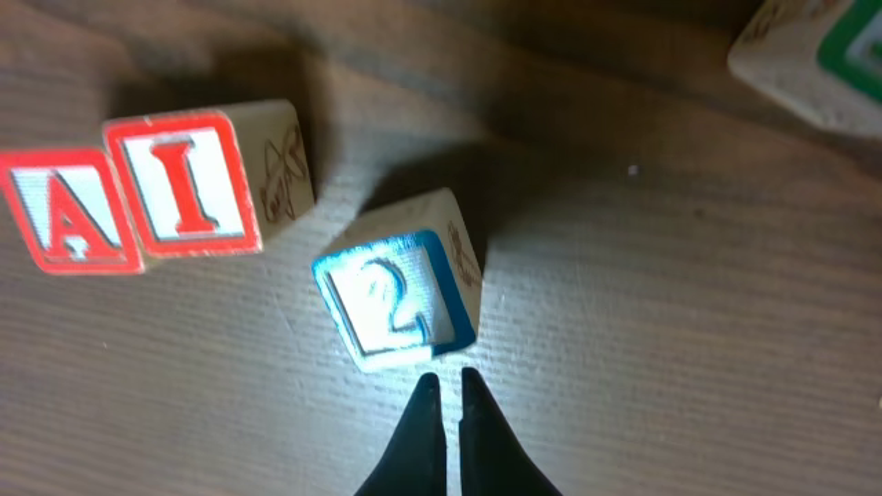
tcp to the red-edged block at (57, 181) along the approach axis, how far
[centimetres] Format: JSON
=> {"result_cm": 2.1}
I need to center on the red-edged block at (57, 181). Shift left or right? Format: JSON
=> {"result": "left"}
